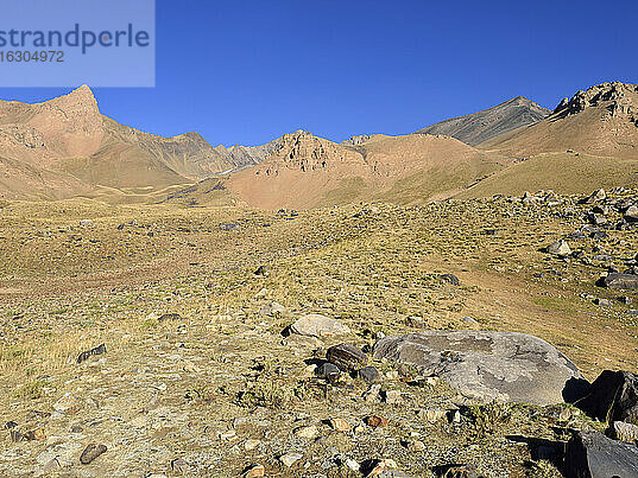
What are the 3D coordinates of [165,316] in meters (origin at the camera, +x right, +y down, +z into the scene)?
(-6.44, 3.26, 16.37)

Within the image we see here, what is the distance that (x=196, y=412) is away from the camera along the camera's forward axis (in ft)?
25.8

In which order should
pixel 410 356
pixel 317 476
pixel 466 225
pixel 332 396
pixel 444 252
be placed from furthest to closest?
1. pixel 466 225
2. pixel 444 252
3. pixel 410 356
4. pixel 332 396
5. pixel 317 476

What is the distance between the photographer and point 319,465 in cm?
598

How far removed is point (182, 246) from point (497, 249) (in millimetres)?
33751

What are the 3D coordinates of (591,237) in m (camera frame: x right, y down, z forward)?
(24.65, -0.10, 33.75)

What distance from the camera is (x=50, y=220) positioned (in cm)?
5799

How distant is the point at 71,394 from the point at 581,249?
35.9 metres

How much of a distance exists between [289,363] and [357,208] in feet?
193

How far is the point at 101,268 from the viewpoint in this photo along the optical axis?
34.4 metres

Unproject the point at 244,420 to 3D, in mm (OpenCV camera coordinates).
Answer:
(-1439, 3514, 7447)

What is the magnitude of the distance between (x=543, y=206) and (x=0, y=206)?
95.8 m

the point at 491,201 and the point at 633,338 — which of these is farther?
the point at 491,201

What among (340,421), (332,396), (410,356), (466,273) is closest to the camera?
(340,421)

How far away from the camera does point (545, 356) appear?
9842 millimetres

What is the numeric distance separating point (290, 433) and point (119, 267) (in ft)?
109

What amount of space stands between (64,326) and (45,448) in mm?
11758

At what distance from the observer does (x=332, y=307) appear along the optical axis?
1764 cm

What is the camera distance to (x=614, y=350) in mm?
15040

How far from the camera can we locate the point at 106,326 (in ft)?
52.0

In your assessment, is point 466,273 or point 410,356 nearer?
point 410,356

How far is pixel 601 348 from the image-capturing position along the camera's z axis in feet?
49.3

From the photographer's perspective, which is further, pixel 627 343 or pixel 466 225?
pixel 466 225
